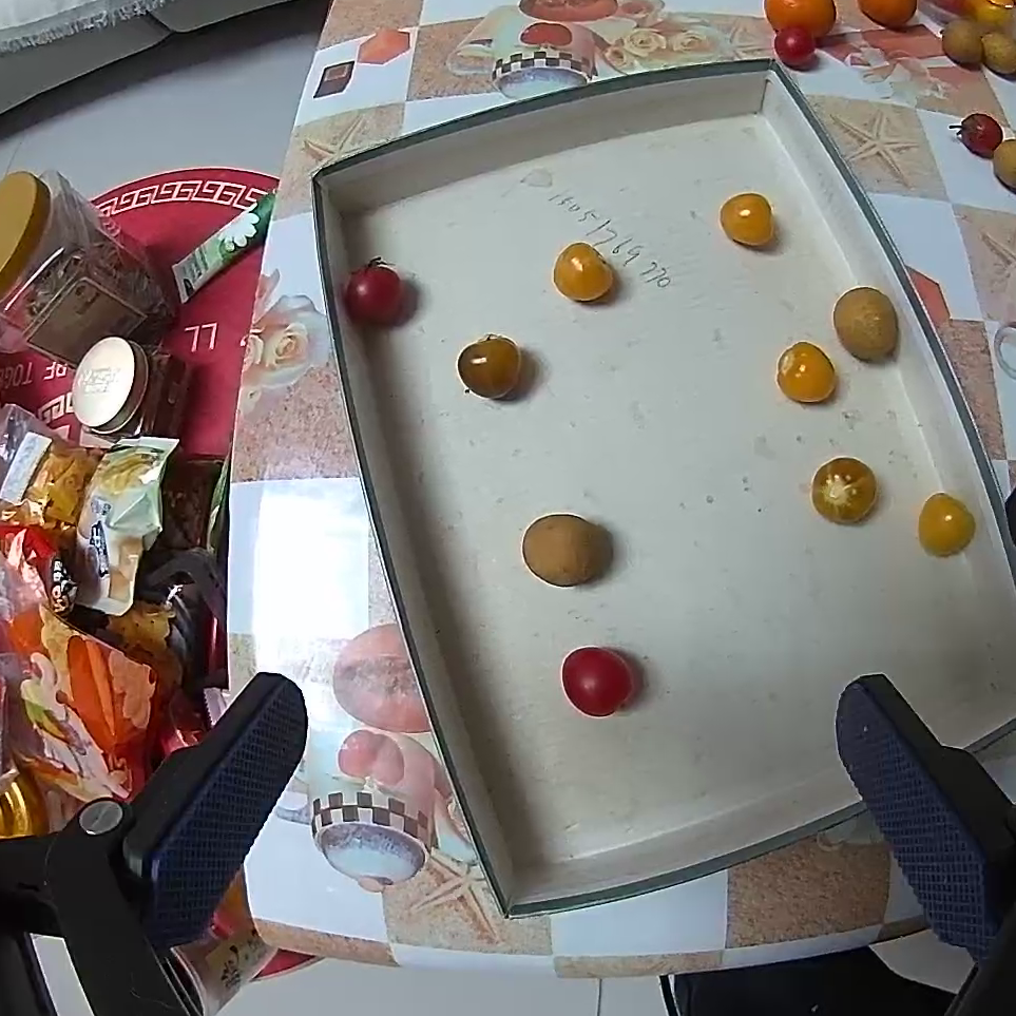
<question>From the viewpoint of someone looking back toward the camera, is the dull green-yellow fruit at pixel 1013,164 right of the red cherry tomato at pixel 596,677?</question>
<answer>no</answer>
<question>If this photo were flipped horizontally, which side would the dull green-yellow fruit at pixel 1013,164 be on, right or left?</question>
<answer>left</answer>
